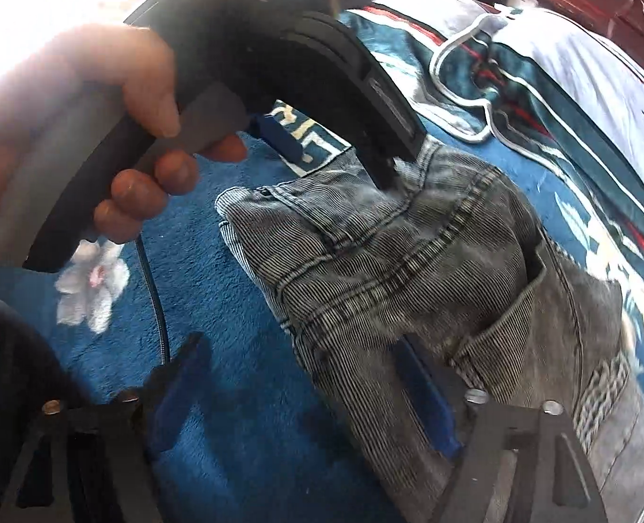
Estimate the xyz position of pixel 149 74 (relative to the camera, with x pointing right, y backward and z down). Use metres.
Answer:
(-0.051, -0.064, -0.057)

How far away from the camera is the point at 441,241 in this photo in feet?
0.42

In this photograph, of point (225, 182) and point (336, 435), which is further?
point (225, 182)

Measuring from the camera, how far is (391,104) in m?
0.11

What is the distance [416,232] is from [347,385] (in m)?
0.08

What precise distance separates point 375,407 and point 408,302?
0.148 feet

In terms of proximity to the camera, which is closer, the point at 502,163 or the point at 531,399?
the point at 531,399

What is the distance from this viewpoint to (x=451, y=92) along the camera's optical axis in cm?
28.2

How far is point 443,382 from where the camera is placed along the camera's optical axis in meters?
0.08

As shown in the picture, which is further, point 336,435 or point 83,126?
point 336,435

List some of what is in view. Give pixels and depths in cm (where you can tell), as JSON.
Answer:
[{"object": "black cable", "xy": [151, 292]}, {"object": "pants", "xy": [421, 273], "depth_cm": 12.2}]

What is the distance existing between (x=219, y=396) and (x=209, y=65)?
143 mm

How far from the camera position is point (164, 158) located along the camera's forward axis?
91 millimetres

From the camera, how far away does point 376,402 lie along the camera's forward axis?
9.7cm

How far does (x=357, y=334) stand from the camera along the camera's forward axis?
0.11m

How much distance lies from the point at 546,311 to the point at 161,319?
8.39 inches

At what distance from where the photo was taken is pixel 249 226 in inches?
5.12

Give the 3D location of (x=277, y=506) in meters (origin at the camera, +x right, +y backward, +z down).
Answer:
(-0.018, -0.099, 0.114)
